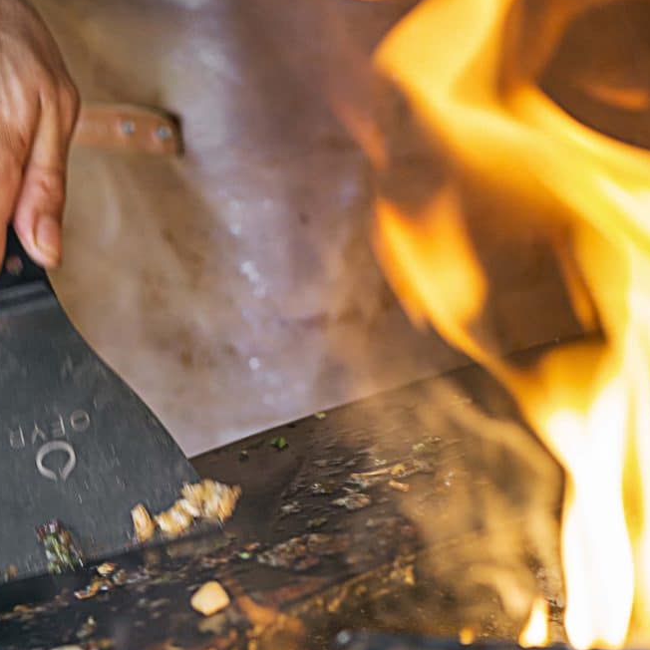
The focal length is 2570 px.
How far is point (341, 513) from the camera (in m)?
0.928
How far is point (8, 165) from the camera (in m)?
0.907
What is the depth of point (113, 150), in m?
1.160
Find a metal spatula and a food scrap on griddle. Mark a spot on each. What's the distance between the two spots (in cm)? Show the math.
Metal spatula: at (48, 446), depth ≈ 89.9 cm
Food scrap on griddle: at (187, 510), depth ≈ 92.2 cm
Difference in the image plane ≈ 5.5 cm
Depth difference = 92.2 - 89.9 = 2.3 cm
Straight-line distance = √(difference in the image plane² + depth difference²) = √(5.5² + 2.3²) = 6.0 cm
